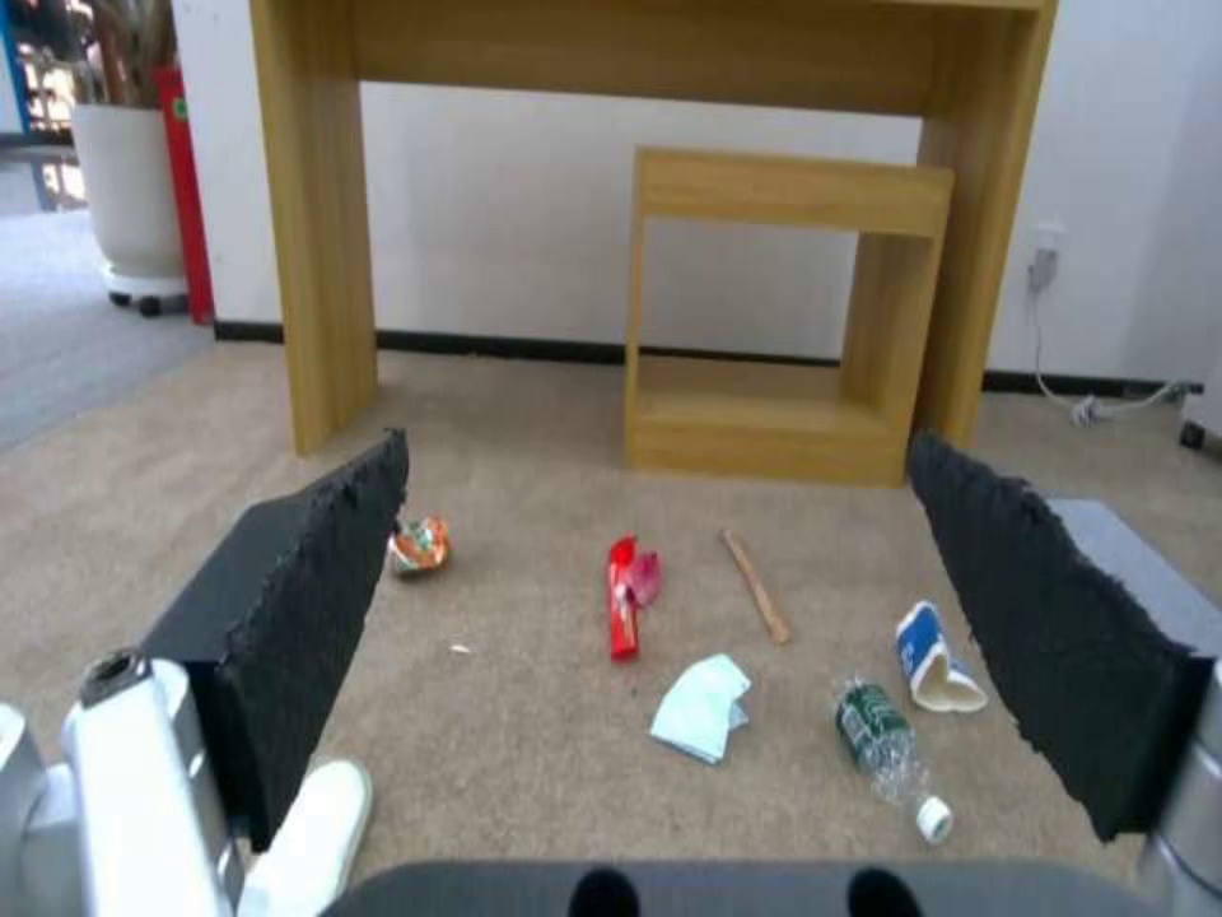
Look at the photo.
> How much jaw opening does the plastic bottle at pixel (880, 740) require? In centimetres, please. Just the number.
5.6
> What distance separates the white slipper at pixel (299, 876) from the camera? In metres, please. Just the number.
0.527
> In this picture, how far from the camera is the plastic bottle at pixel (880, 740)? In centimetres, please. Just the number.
67.1
